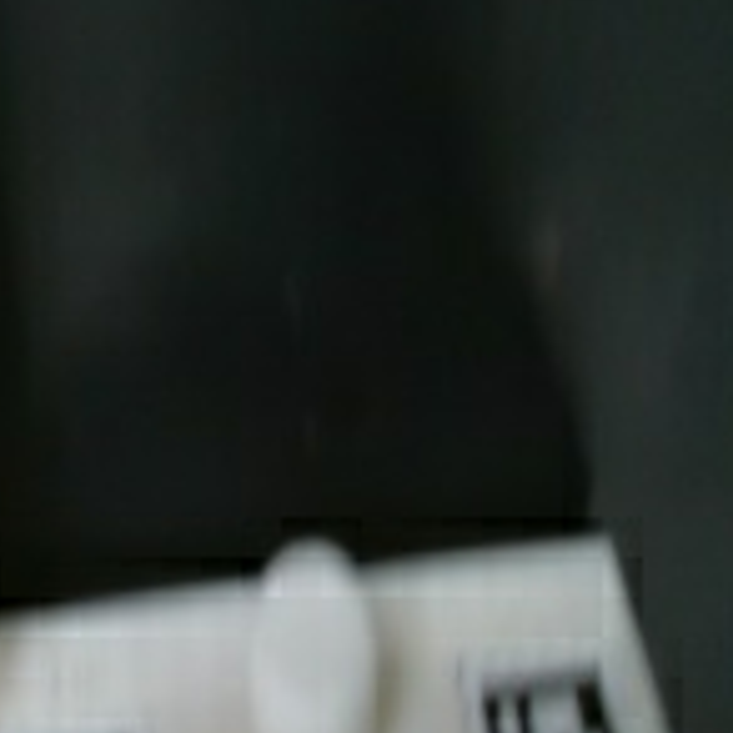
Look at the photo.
Question: what depth is the surface at (363, 690) at
Round it.
Answer: 11 centimetres

Question: Depth to the surface at (459, 710), please. Round it.
Answer: 13 centimetres

Question: What's the depth of the round knob in this frame? Round it.
Answer: 11 centimetres

